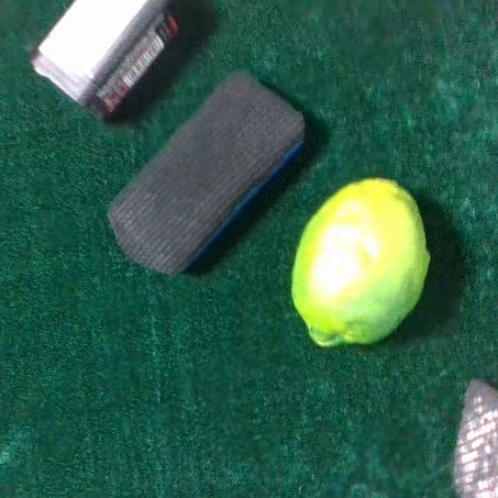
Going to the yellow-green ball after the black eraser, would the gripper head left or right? Right.
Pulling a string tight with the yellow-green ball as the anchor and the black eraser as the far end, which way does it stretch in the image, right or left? Left.
